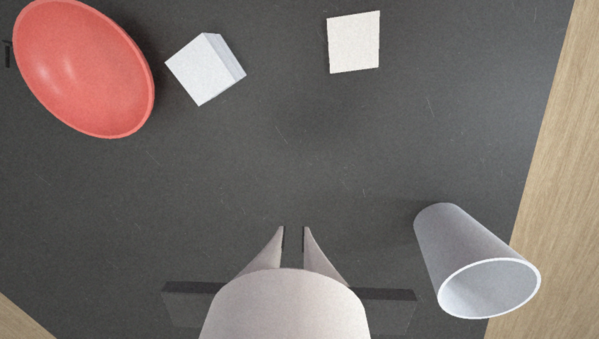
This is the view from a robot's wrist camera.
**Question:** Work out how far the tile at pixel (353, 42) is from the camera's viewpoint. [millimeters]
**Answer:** 217 mm

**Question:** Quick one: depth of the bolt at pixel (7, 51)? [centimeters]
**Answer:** 23.1 cm

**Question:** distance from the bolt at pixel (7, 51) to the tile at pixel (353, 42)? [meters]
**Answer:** 0.331 m

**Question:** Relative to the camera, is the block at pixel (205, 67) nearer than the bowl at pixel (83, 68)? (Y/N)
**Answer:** Y

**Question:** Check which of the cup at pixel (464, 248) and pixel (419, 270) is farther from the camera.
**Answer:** pixel (419, 270)

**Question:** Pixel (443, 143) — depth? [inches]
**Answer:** 10.3 in

